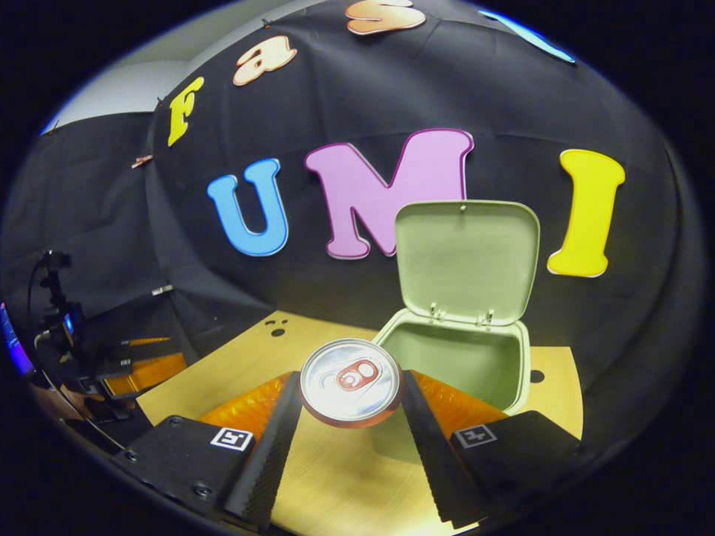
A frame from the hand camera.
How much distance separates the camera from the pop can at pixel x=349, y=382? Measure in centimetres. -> 11.3 centimetres from the camera.
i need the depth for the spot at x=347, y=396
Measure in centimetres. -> Roughly 10.7 centimetres.
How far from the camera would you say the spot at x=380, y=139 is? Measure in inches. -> About 16.1 inches from the camera.
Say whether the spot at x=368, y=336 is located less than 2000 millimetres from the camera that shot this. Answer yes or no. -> Yes.
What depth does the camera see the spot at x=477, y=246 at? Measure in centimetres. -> Close to 28.3 centimetres.
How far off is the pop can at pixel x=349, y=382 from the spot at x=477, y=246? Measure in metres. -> I get 0.254 metres.
